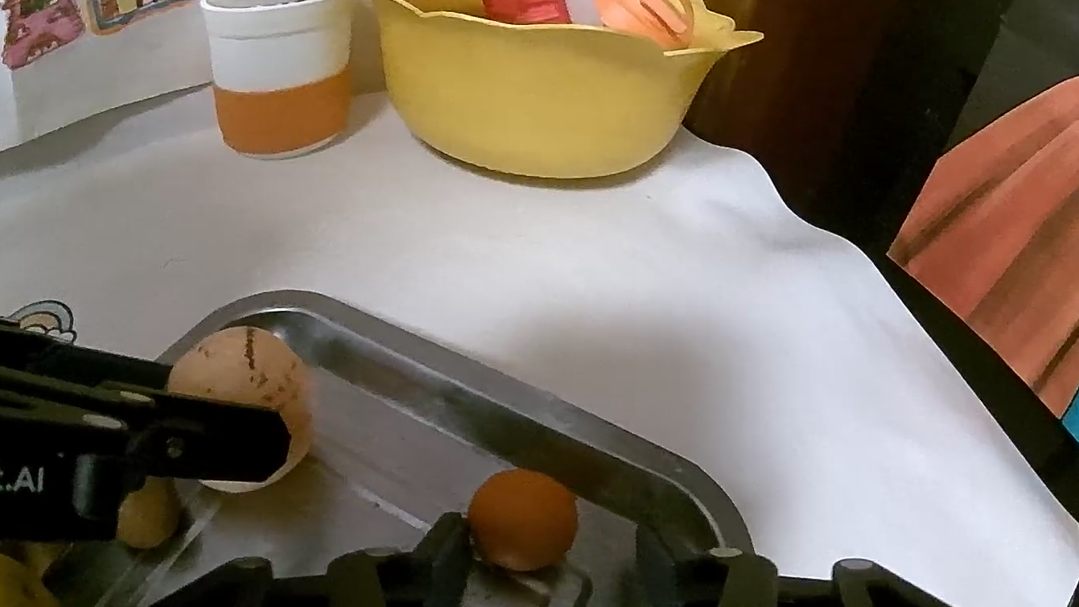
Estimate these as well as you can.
<question>Where would you grab the jar, its left or right side, to pull it out toward the nearest side edge of the image?</question>
<answer>Left.</answer>
<question>Centered and lined up on top of the jar, would the small orange at (520,513) extend past both ends of it?</question>
<answer>No.</answer>
<question>Trimming the picture strip by strip from its top, does the small orange at (520,513) survive longer than the jar?</question>
<answer>Yes.</answer>
<question>If both were moved onto an empty tray, which would take up more of its surface, the jar or the small orange at (520,513)?</question>
<answer>The jar.</answer>
<question>Say someone nudges the jar straight toward the middle of the picture. Would it slide right or left?</question>
<answer>Right.</answer>
<question>Which would a lidar pulse from the camera bounce back from sooner: the jar or the small orange at (520,513)?</question>
<answer>The small orange.</answer>
